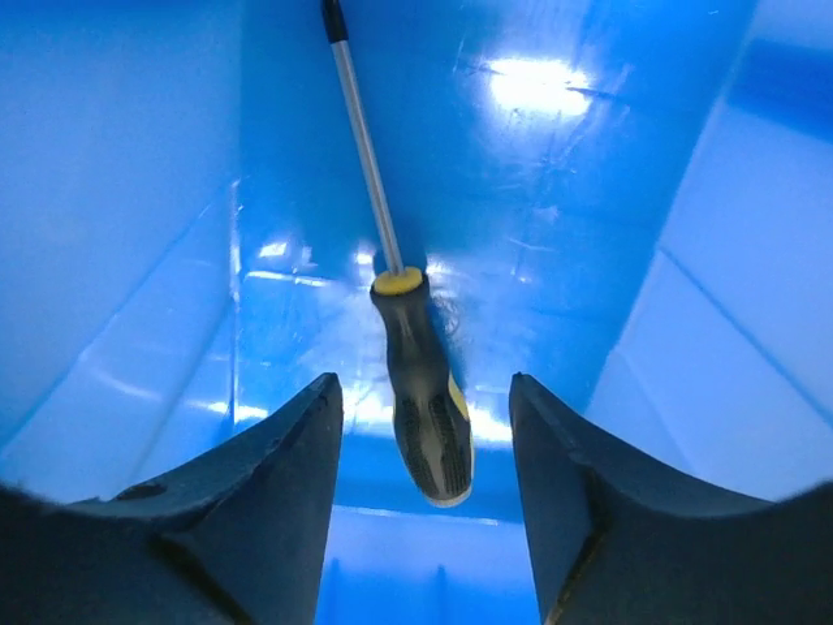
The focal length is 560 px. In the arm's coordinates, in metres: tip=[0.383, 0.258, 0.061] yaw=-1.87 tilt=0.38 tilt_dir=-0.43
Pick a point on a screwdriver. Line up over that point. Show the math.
Screwdriver: pixel (417, 365)
Going straight down, the gripper lands at: (424, 330)
Error right in the picture ≈ -0.002 m
Error up in the picture ≈ -0.010 m
Picture right, in the arm's axes = (cos(yaw), sin(yaw)) = (cos(-1.87), sin(-1.87)) = (-0.295, -0.956)
Picture up, in the arm's axes = (-sin(yaw), cos(yaw)) = (0.956, -0.295)
Move = error right × picture right + error up × picture up = -0.002 × (-0.295, -0.956) + (-0.010) × (0.956, -0.295) = (-0.009, 0.005) m
Goal = tip + move = (0.383, 0.258) + (-0.009, 0.005) = (0.374, 0.263) m
Length of the move = √((-0.009)² + 0.005²) = 0.010 m
Lined up already (within 0.02 m)? 0.010 < 0.02, so yes
